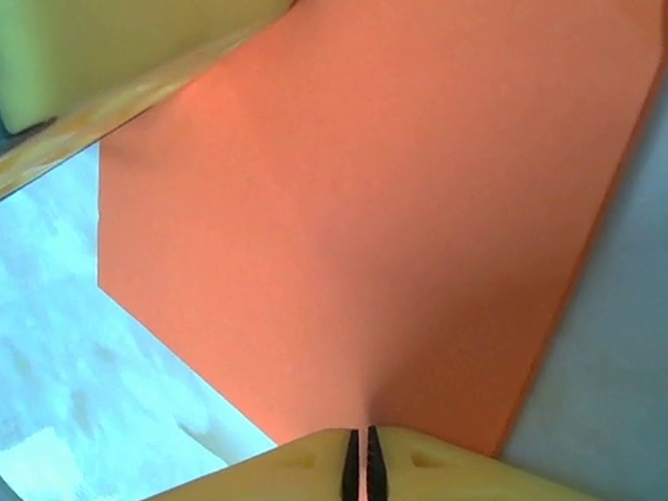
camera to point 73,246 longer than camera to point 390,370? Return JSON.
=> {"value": true}
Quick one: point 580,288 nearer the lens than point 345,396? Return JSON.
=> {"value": true}
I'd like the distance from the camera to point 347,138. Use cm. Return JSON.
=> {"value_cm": 8.2}
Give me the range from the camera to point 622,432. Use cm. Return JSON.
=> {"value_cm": 6.8}
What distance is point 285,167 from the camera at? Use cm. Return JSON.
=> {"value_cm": 9.2}
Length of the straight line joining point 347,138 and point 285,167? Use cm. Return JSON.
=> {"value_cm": 1.3}
